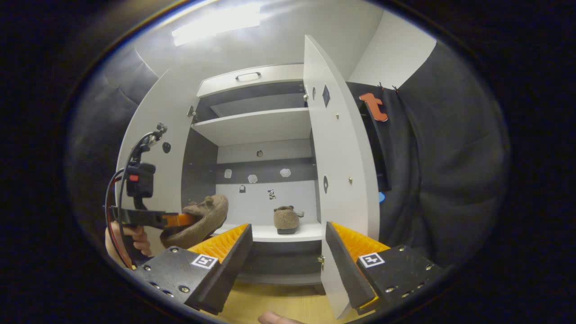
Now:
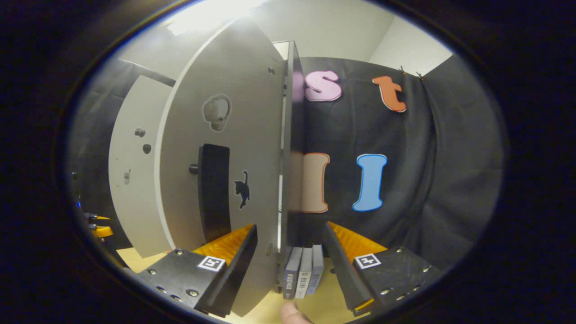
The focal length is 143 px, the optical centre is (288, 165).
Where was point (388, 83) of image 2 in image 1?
[371, 98]
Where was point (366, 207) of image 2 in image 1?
hidden
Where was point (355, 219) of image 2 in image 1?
hidden
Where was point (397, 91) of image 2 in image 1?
[378, 104]
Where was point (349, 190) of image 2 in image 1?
hidden
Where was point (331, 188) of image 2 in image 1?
hidden
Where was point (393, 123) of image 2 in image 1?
[380, 131]
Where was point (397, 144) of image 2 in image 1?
[386, 147]
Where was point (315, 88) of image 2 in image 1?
hidden
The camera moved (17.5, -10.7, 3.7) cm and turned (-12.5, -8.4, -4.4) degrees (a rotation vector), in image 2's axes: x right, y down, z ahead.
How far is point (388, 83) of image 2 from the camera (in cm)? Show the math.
Same point in image 1: (371, 98)
Lens distortion: too large to triangulate
Depth by eye ≈ 52.8 cm
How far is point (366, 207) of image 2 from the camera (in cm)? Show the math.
Same point in image 1: hidden, so can't triangulate
Depth by eye ≈ 59.9 cm
